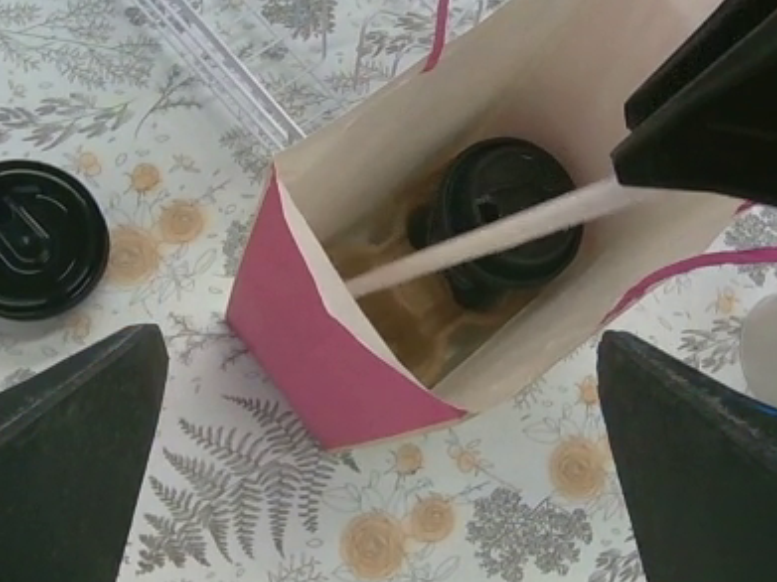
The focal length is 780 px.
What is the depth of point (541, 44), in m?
0.391
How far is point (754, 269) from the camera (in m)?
0.604
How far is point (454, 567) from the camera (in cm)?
48.3
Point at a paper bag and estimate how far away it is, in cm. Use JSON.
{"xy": [549, 68], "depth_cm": 43.0}
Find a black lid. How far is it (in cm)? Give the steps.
Location: (18, 227)
Edge pixels: (20, 161), (20, 318)
Size in pixels = 318 - 161 = 157 px
Actual size: about 8.9 cm
Distance = focal length * actual size / size in pixels = 780 * 8.9 / 157 = 44.2 cm
